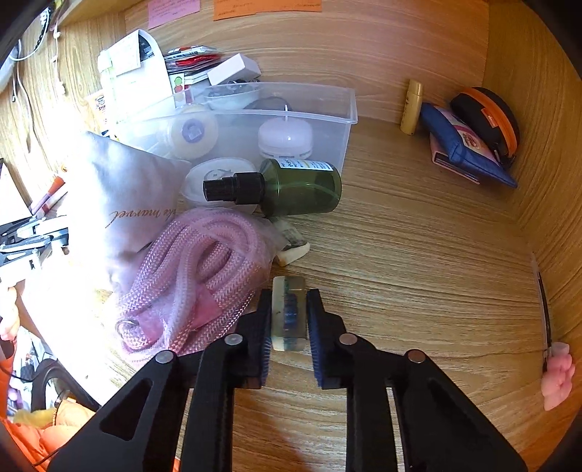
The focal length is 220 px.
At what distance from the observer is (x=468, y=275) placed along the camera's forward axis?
0.450 feet

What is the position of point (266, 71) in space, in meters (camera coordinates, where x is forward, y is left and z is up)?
(0.338, 0.041, 0.325)

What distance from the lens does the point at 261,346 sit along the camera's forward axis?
0.075 meters

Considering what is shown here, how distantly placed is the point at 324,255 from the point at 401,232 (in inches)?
2.83

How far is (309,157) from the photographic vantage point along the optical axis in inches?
6.93

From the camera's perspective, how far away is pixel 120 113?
30.7 centimetres

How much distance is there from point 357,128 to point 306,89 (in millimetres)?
113

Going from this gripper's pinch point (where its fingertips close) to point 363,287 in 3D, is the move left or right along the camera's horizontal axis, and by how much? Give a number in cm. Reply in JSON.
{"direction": "right", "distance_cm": 4.8}

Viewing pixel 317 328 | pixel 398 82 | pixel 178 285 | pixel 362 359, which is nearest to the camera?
pixel 362 359

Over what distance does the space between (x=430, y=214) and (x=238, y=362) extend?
0.204 m

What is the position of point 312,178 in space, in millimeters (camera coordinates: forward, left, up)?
(146, -16, 42)

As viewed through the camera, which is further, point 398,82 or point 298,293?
point 398,82

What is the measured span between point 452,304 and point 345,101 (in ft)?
0.882

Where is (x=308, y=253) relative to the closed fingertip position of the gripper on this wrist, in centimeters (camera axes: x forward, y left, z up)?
(2.6, -1.3, 2.8)

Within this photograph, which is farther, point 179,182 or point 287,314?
point 179,182

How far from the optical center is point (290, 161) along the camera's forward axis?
0.146m

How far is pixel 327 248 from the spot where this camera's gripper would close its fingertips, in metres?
0.051

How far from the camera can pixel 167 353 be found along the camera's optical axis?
0.216ft

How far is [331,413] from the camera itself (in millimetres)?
87

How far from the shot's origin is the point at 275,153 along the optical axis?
0.180 metres

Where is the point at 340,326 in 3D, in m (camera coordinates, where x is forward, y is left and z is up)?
(0.088, -0.022, -0.035)

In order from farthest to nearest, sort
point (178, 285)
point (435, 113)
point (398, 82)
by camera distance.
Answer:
point (398, 82), point (435, 113), point (178, 285)

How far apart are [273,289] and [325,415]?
0.237ft

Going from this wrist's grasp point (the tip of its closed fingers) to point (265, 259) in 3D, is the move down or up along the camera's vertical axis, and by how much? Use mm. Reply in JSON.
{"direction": "up", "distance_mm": 27}

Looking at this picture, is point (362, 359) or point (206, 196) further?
point (206, 196)

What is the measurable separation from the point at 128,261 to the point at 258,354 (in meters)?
0.095

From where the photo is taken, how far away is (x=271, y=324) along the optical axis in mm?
98
